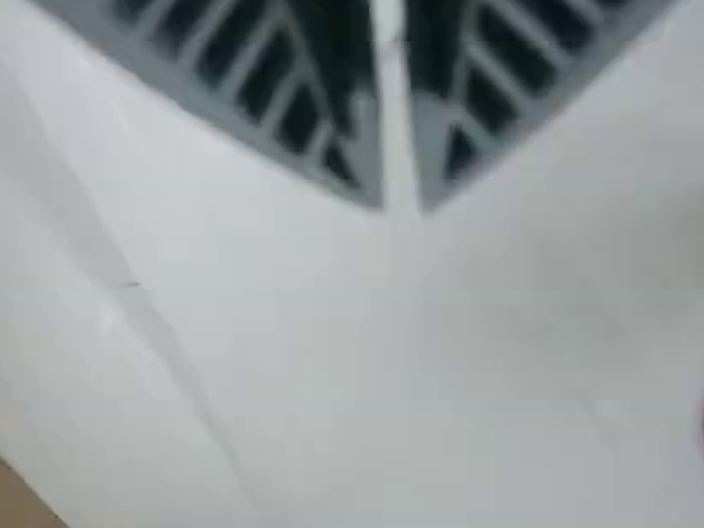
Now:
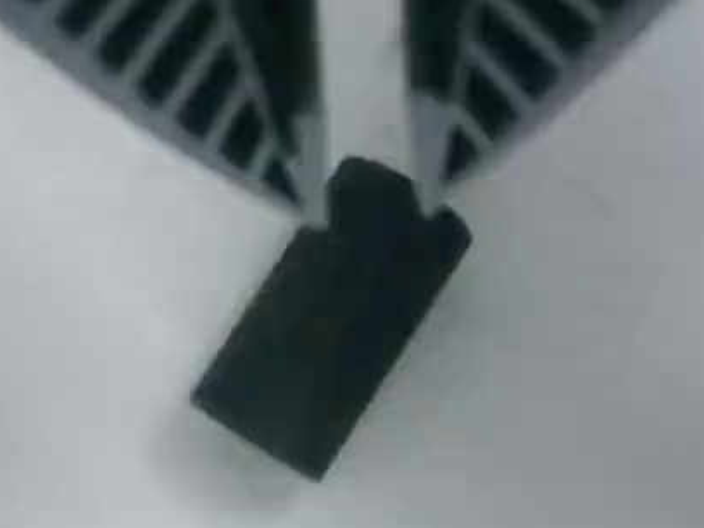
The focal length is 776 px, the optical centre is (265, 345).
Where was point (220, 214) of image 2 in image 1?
[37, 326]
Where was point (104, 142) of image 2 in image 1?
out of view
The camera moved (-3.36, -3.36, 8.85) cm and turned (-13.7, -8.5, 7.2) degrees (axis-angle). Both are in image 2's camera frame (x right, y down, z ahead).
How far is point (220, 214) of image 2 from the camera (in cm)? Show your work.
Same point in image 1: (37, 326)
Lens distortion: small
Corrected for the turn = (37, 326) rotated by (13.7, 8.5, -7.2) degrees = (141, 162)
Disparity in x = 141 - 220 = -79 px
Pixels from centre = 141 - 265 = -124 px
Depth = (focal length × move right - pixels from centre × move ahead) / disparity = (776 × (-3.36) - (-124) × 8.85) / (-79) = (-2607.36 - (-1097.4)) / (-79) = -1509.96 / (-79) = 19.1 cm
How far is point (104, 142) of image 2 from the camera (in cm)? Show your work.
Same point in image 1: out of view, so can't triangulate
Depth ≈ 19.4 cm
